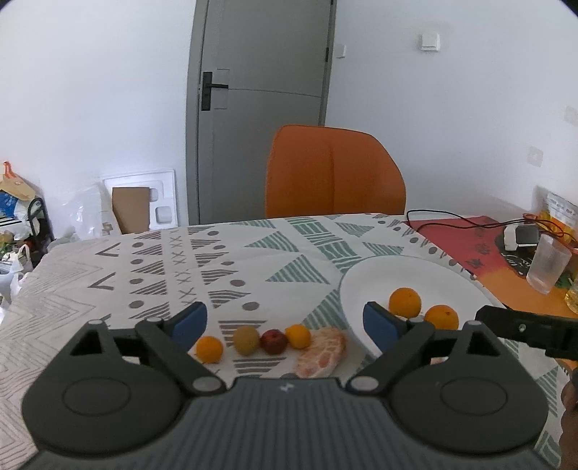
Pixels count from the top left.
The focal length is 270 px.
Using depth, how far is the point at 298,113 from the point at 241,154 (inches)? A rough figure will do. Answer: 18
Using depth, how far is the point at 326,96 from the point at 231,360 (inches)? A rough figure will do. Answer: 68
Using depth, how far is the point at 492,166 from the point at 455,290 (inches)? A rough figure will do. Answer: 27
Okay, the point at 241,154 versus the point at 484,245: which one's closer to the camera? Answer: point at 484,245
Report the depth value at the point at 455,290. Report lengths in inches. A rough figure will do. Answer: 12
